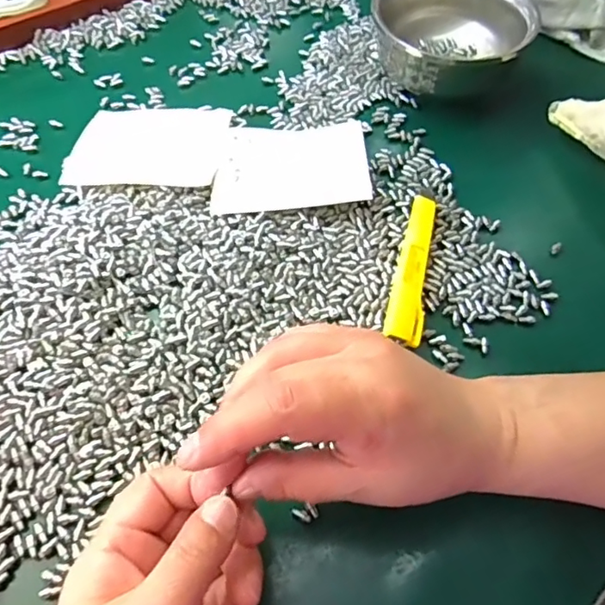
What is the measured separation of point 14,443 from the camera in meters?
0.30

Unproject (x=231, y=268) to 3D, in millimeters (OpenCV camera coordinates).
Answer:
(-44, -22, 349)

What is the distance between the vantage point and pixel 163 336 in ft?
1.09

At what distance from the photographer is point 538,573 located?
0.27 m

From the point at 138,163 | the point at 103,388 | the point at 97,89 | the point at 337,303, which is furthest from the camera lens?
the point at 97,89

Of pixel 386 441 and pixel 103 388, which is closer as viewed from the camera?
pixel 386 441

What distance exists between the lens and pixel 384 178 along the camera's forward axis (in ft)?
1.31

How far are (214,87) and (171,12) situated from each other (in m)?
0.12

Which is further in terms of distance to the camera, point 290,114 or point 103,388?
point 290,114

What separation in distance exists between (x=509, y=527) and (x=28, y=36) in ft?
1.74

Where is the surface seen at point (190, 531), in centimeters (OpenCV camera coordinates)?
(-4.3, 8.8, 21.8)

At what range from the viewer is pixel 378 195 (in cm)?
38.7

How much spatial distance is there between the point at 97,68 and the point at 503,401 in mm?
425

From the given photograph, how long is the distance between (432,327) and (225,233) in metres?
0.15

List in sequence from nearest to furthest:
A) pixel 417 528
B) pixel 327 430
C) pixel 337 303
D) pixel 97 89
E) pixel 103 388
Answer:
pixel 327 430 < pixel 417 528 < pixel 103 388 < pixel 337 303 < pixel 97 89

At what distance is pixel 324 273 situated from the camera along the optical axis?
353 millimetres

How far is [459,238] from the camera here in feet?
1.20

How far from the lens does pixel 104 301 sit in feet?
1.11

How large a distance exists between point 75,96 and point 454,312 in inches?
13.81

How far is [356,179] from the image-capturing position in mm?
371

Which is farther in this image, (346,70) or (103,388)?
(346,70)

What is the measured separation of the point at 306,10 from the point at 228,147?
20.0 cm

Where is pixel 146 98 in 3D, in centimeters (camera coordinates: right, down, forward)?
(-12.7, -16.9, 44.4)
